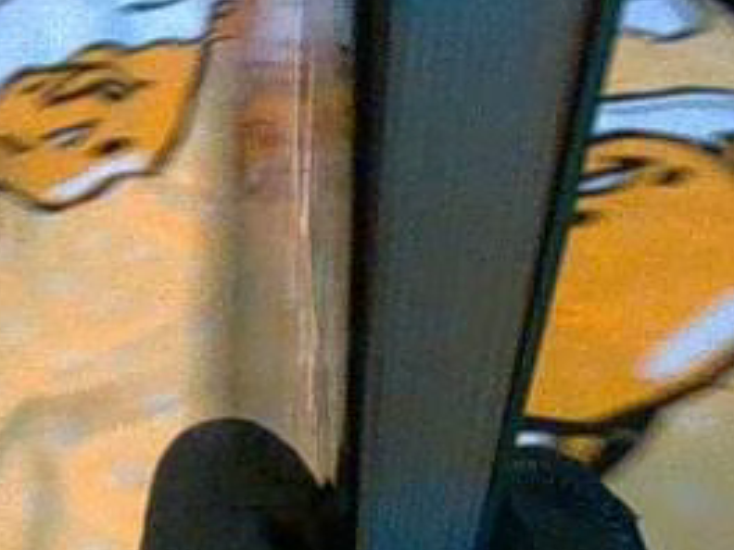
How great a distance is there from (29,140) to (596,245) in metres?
0.232

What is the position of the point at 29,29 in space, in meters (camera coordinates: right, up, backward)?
(-0.162, 0.116, -0.540)

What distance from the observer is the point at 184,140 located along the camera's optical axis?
43.5 cm

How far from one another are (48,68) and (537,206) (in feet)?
1.555

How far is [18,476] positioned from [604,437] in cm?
15.8

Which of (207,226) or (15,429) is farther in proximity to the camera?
(207,226)

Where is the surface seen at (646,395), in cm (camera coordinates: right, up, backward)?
(7.5, -3.4, -31.0)

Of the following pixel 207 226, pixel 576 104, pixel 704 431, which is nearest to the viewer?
pixel 576 104

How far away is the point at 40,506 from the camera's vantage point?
0.288 metres

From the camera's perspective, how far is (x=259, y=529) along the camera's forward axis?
0.233ft

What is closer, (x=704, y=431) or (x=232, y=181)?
(x=704, y=431)

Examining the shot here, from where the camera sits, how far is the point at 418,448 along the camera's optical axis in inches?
2.50

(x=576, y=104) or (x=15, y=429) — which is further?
(x=15, y=429)

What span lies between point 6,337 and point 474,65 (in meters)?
0.312

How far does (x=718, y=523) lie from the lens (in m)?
0.278

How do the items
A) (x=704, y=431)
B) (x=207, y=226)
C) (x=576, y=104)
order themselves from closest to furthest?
1. (x=576, y=104)
2. (x=704, y=431)
3. (x=207, y=226)

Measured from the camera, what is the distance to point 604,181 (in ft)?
1.252

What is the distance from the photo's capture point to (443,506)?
6.6cm

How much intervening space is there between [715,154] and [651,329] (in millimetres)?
91

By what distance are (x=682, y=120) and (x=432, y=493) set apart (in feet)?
1.199

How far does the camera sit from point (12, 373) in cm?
33.0

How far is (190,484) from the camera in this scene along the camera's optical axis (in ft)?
0.256

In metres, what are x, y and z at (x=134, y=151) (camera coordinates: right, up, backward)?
(-0.090, 0.047, -0.436)
